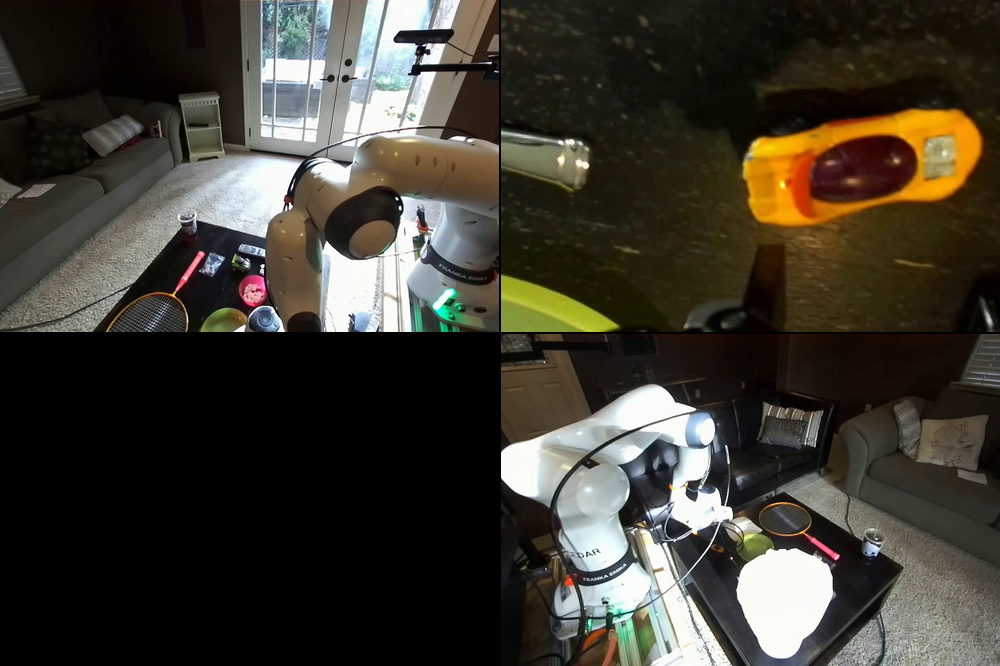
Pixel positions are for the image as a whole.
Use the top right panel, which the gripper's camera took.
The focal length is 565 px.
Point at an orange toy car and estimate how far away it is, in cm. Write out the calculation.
Position in the image: (865, 168)
Endpoints: (748, 186), (980, 142)
Span in the image = √((980 - 748)² + (186 - 142)²) = 236 px
Physical span ≈ 7.5 cm
Distance = focal length × physical span / span in the image = 565 × 7.5 / 236 = 18.0 cm
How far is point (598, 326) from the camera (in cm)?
19.7
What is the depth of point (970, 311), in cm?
22.1
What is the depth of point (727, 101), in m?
0.177
